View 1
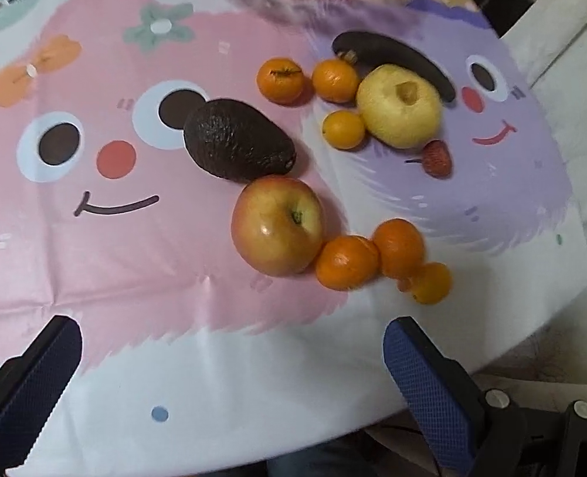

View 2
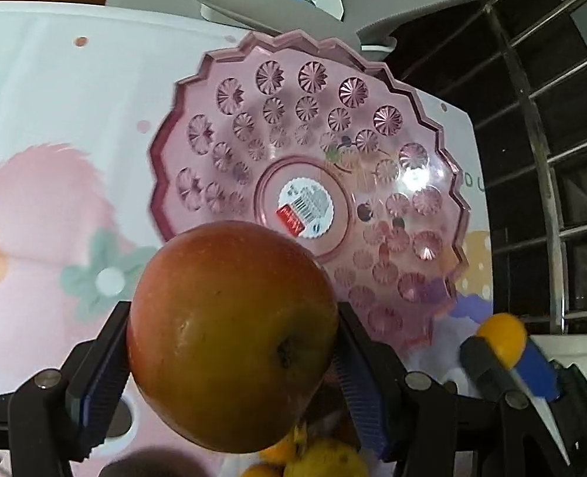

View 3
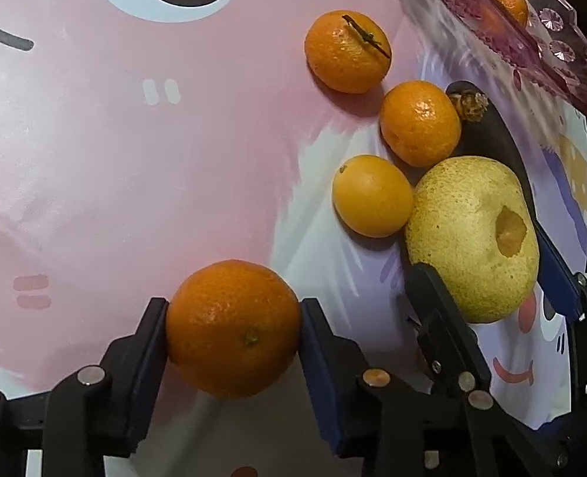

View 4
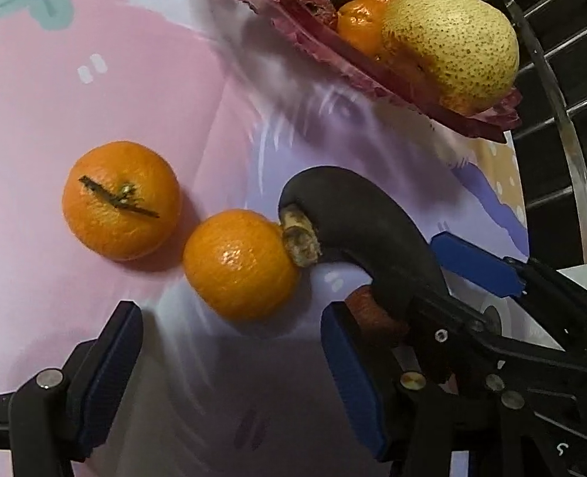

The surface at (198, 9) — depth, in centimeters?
16.4
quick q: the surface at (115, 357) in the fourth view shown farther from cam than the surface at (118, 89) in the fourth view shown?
nope
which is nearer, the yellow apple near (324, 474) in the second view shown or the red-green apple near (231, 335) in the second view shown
red-green apple
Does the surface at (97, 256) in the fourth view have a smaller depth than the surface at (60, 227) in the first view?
yep
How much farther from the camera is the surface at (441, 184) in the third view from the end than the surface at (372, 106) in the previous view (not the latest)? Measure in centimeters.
15.5
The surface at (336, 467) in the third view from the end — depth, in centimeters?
23.4
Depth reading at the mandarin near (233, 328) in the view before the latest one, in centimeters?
10.0
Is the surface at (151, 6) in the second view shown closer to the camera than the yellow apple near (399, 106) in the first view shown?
nope
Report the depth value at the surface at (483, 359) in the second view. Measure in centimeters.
15.1
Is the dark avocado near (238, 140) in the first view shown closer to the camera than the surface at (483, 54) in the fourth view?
nope
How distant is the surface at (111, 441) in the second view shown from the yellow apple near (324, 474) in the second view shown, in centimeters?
16.1
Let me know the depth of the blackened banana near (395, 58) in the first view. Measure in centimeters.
30.6
